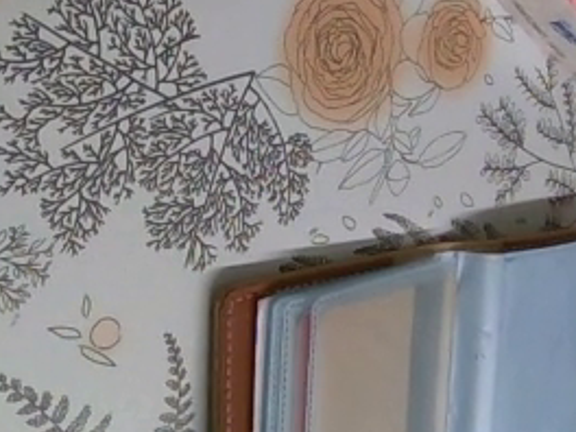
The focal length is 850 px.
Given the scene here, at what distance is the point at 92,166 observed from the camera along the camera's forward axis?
18.0 cm

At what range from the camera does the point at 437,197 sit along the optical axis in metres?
0.250

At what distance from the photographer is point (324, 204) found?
22.3cm

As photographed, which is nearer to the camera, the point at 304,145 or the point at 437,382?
the point at 304,145

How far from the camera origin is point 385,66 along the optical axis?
0.226m

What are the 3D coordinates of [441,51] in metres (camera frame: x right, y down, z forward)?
(0.044, -0.047, 0.238)

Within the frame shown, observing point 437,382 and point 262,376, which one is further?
point 437,382

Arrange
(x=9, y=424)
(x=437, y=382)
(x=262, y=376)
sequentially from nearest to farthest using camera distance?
(x=9, y=424) < (x=262, y=376) < (x=437, y=382)

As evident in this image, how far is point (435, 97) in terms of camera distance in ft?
0.789

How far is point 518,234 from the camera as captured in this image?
27.8 centimetres

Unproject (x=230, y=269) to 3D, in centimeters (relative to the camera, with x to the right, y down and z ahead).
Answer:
(-1.4, 1.2, 20.9)

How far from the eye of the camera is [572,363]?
28.2 centimetres

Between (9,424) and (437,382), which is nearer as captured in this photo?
(9,424)

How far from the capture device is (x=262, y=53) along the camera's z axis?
200 millimetres

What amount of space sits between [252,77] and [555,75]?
122 millimetres

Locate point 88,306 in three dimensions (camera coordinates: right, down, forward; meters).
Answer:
(-0.043, 0.019, 0.187)

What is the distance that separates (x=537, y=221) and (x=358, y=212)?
82 millimetres

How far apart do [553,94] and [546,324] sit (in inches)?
2.89

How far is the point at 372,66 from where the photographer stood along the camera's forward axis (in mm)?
223

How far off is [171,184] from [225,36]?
3.6cm

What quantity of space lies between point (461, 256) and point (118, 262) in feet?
0.354

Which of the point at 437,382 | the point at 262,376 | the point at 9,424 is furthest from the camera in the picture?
the point at 437,382

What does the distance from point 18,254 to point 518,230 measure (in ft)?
0.541
